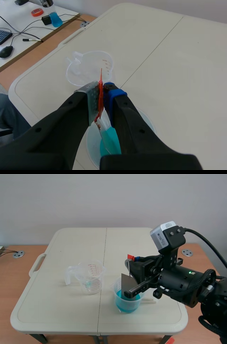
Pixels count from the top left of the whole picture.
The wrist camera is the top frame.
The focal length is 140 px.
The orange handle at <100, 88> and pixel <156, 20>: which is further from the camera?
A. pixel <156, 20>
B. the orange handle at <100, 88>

A

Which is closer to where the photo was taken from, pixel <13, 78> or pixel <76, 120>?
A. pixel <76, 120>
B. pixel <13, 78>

A

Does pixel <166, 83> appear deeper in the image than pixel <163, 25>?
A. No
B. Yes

A

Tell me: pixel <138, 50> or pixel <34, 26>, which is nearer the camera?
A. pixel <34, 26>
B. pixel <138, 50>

B

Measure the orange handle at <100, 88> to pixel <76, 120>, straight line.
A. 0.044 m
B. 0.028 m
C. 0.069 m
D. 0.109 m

A

